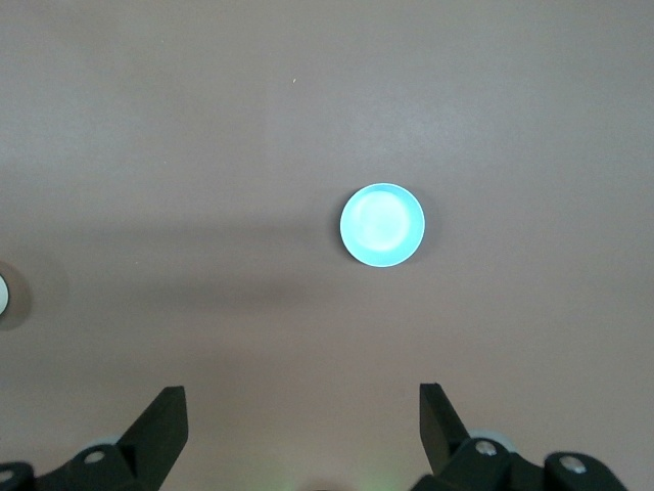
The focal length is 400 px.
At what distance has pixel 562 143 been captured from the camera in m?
0.580

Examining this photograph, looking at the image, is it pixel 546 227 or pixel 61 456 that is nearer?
pixel 546 227

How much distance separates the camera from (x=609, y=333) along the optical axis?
630mm

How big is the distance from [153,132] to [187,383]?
0.410m

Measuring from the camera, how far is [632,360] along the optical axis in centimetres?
63.8

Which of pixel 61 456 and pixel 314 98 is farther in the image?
pixel 61 456

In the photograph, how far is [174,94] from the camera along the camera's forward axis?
582mm

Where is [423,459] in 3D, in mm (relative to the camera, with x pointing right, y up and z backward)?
(163, -368, -680)

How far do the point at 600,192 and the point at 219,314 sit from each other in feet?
2.035

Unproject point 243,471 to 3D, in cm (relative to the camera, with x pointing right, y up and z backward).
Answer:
(-15.2, -39.6, -69.4)

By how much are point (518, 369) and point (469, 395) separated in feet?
0.296

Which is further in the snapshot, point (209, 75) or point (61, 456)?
point (61, 456)

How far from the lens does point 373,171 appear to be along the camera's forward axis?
59.6cm

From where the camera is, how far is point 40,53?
0.577 metres

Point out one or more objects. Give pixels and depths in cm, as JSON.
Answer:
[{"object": "blue bowl", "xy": [381, 225], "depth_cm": 60.0}]

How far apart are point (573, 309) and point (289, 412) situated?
19.45 inches

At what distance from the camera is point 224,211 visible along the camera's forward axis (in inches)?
24.08

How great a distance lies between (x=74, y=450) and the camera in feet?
2.279
